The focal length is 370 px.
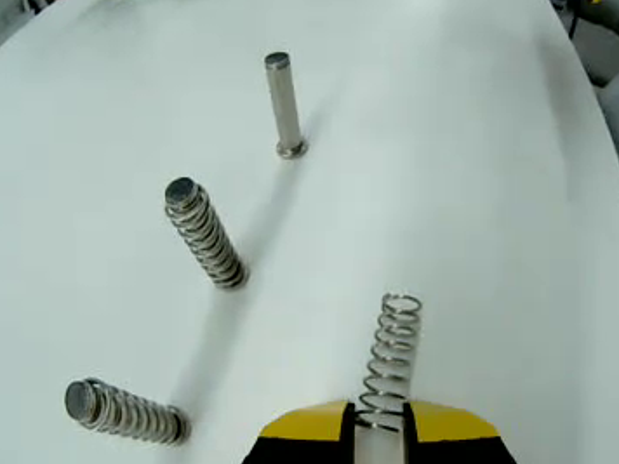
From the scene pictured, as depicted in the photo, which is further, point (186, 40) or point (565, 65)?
point (186, 40)

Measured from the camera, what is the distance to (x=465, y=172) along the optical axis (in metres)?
0.18

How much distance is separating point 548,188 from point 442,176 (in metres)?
0.06

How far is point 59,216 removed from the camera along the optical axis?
0.662 ft

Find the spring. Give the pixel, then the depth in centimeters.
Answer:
[392,357], 13.3 centimeters

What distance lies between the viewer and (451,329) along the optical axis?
0.449 feet

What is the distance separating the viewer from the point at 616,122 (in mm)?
198

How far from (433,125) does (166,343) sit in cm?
18.4

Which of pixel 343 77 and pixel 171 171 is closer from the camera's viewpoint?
pixel 171 171

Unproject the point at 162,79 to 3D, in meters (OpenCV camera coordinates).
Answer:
(-0.127, -0.126, 0.273)

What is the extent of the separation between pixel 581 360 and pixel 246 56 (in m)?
0.30

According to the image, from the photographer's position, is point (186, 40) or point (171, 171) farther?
point (186, 40)

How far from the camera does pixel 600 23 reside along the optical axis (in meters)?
0.96

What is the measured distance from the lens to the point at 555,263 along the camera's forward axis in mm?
146

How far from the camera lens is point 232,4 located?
355 mm

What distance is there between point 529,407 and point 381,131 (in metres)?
0.16

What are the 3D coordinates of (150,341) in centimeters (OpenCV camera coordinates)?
(-7.3, 4.7, 15.0)

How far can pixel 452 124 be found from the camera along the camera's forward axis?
0.20m
